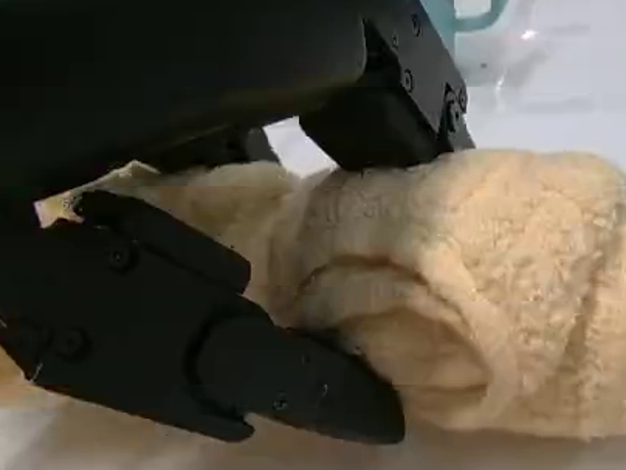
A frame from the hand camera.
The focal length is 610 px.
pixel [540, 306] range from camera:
10.0 centimeters
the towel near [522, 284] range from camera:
10.1 centimeters
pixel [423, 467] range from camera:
13.5 centimeters
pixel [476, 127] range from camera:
26.2 centimeters
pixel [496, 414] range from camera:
11.2 centimeters
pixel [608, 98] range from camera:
24.8 centimeters
